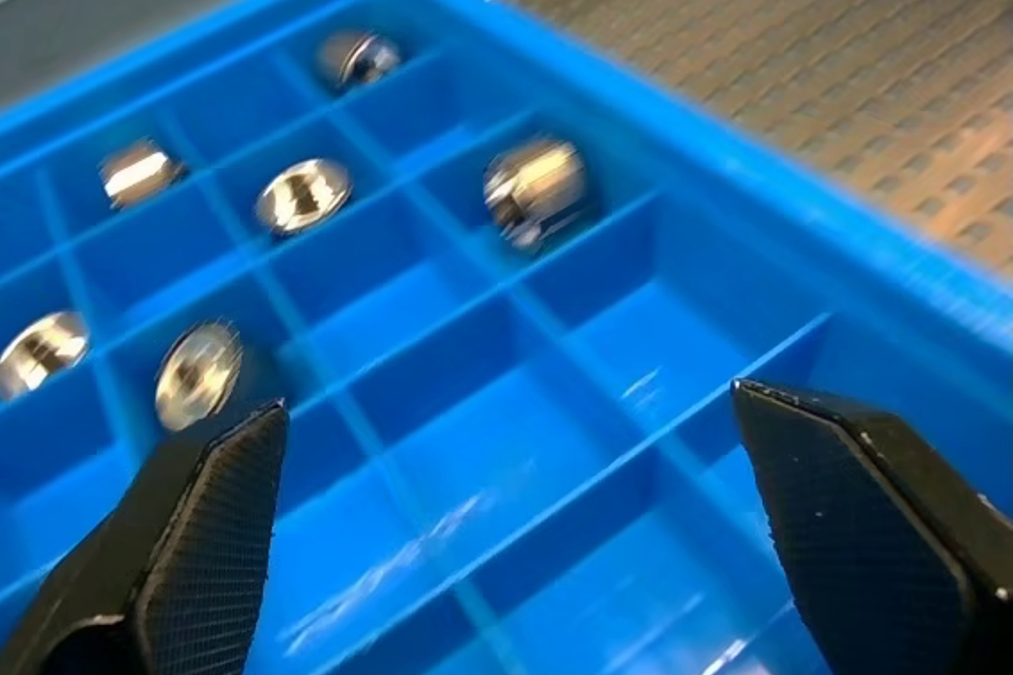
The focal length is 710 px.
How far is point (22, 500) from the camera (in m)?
0.207
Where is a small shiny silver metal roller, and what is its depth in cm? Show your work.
Pixel: (537, 181)
Opposite edges: (493, 219), (582, 163)
Apparent size = √((582 - 493)² + (219 - 163)²) = 105 px
Physical size ≈ 3.2 cm
Depth = focal length × physical size / apparent size = 710 × 3.2 / 105 = 21.6 cm
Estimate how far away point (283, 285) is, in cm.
22.0
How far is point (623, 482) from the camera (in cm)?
15.7
